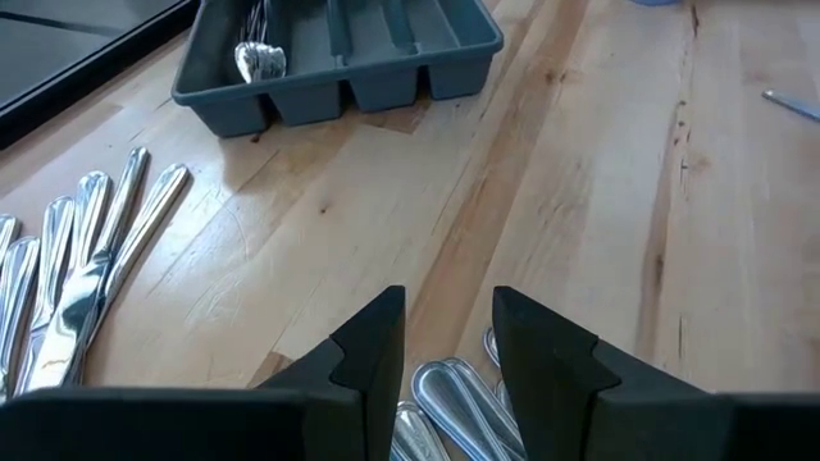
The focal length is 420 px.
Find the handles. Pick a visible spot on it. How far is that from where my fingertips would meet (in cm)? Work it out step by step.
Where the fingertips would meet: at (451, 306), depth ≈ 11.0 cm
Handles: at (449, 397), depth ≈ 18.2 cm
Ahead = object depth - fingertip depth = 18.2 - 11.0 = 7.2 cm
Right of the fingertips ≈ 0.6 cm
Down from the fingertips ≈ 5.3 cm
Total distance = √(ahead² + right² + down²) = √(7.2² + 0.6² + 5.3²) = 9.0 cm
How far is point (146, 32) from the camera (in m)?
0.42
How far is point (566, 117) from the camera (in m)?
0.31
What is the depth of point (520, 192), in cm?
26.1
